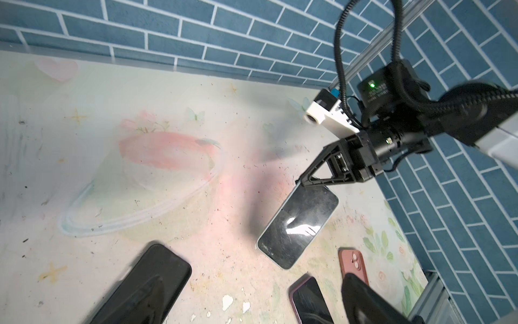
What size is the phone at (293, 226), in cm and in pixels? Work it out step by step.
Physical span ≈ 14.1 cm
Edges: (271, 259), (323, 186)
Span in the image = sqrt((323 - 271)^2 + (259 - 186)^2) = 90 px
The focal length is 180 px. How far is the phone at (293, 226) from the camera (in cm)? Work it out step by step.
Distance = focal length * physical span / span in the image = 180 * 14.1 / 90 = 28.2 cm
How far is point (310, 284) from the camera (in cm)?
36.7
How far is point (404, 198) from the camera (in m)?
0.648
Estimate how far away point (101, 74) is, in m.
0.341
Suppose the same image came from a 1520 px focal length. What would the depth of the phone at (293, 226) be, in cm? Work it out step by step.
Distance = focal length * physical span / span in the image = 1520 * 14.1 / 90 = 238.1 cm
